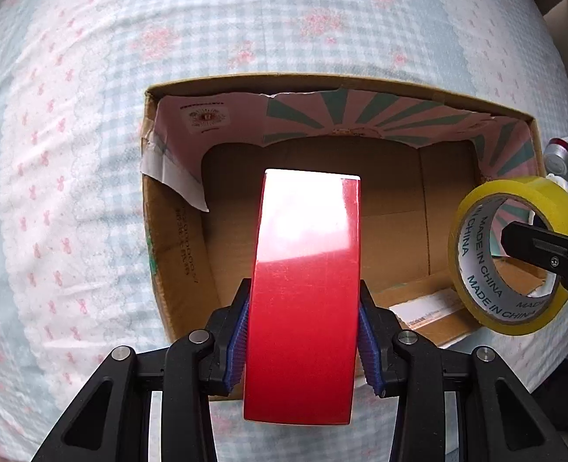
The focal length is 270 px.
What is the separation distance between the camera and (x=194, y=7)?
7.77 inches

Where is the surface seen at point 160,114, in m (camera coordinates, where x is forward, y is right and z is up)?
(0.123, -0.066, 0.060)

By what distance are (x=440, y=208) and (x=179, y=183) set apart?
0.244m

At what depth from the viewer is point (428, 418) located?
4.4cm

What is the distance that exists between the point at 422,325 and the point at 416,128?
157mm

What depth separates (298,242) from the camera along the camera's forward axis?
0.101m

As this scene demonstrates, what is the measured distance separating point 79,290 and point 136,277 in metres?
0.072

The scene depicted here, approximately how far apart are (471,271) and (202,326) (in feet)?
0.614

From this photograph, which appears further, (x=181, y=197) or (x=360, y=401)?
(x=360, y=401)

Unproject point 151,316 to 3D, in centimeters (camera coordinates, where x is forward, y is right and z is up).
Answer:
(21.8, -12.2, -7.8)

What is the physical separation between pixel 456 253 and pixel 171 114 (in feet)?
0.649

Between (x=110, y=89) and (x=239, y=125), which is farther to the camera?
(x=110, y=89)

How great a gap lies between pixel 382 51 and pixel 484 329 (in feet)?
1.199

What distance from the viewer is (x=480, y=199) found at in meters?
0.126

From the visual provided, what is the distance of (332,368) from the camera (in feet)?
0.288

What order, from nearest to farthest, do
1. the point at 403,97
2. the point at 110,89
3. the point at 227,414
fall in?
the point at 403,97 < the point at 110,89 < the point at 227,414

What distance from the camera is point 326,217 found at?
10.3cm

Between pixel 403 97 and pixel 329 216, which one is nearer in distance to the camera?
pixel 329 216

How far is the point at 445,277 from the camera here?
22.3 centimetres

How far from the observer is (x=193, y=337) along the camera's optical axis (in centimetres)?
7.8

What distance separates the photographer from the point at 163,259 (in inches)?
4.99

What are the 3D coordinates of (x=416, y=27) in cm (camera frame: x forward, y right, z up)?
(22.9, 15.7, 24.8)

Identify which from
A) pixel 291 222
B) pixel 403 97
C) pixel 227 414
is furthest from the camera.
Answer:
pixel 227 414
